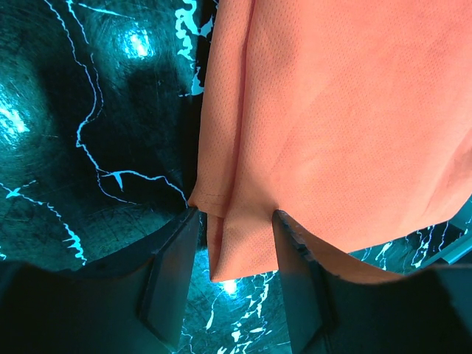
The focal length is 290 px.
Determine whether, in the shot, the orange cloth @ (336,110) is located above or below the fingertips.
above

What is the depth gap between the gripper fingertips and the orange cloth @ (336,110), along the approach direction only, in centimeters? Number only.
3.9

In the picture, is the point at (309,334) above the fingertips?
no

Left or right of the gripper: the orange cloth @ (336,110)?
right

